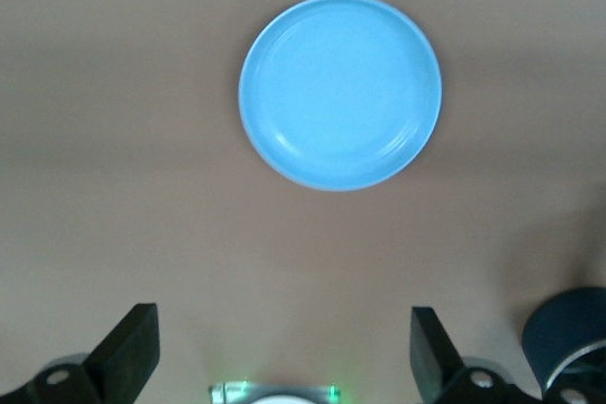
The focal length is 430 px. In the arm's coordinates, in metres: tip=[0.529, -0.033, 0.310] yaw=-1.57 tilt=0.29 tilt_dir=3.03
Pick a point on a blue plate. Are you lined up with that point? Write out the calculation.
Blue plate: pixel (340, 97)
Spot straight below the gripper: (312, 103)
Offset right in the picture ≈ 0.028 m
Offset up in the picture ≈ 0.006 m
Picture right, in the arm's axes = (cos(yaw), sin(yaw)) = (cos(-1.57), sin(-1.57)) = (0.001, -1.000)
Picture up, in the arm's axes = (-sin(yaw), cos(yaw)) = (1.000, 0.001)
Move = offset right × picture right + offset up × picture up = 0.028 × (0.001, -1.000) + 0.006 × (1.000, 0.001) = (0.006, -0.028) m
Target = tip + move = (0.529, -0.033) + (0.006, -0.028) = (0.535, -0.061) m
Distance to move = √(0.006² + (-0.028)²) = 0.029 m
Lined up (within 0.02 m)? 0.029 ≥ 0.02, so no
